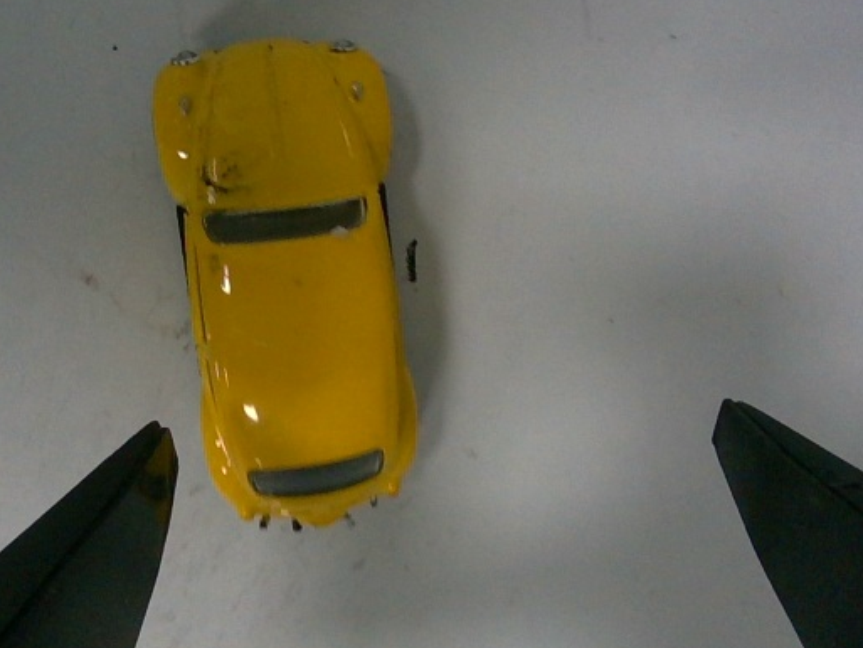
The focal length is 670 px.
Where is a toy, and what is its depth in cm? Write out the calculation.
Pixel: (286, 278)
Endpoints: (260, 41), (334, 522)
Span in pixels = √((334 − 260)² + (522 − 41)²) = 487 px
Real span ≈ 9.5 cm
Depth = focal length × real span ÷ span in pixels = 670 × 9.5 ÷ 487 = 13.1 cm
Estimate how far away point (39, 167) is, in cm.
14.1
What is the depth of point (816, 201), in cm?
18.3
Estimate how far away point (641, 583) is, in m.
0.181
